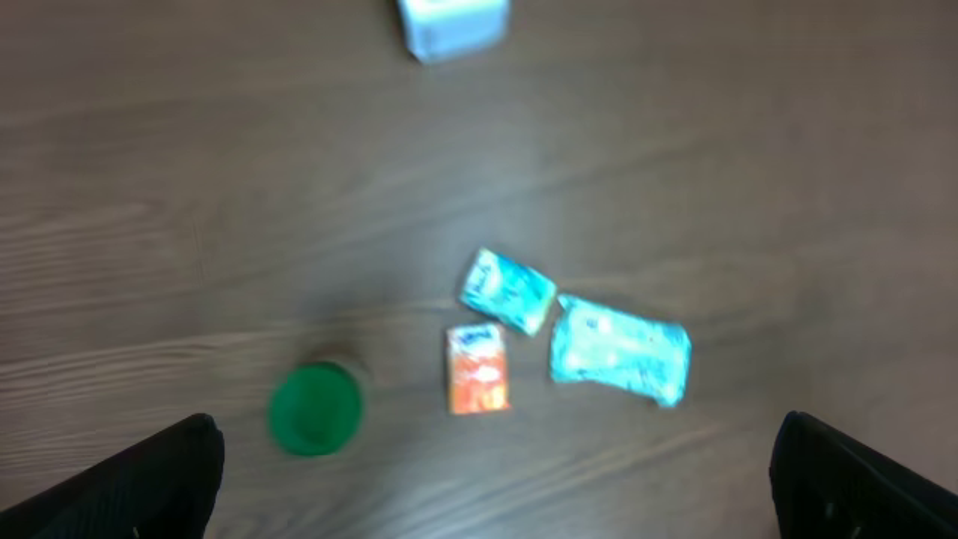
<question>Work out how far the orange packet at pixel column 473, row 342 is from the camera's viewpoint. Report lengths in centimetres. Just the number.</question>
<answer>41.9</answer>
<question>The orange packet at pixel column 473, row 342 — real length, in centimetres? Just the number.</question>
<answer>7.4</answer>
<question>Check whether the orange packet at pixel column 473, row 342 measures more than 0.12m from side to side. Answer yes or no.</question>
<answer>No</answer>
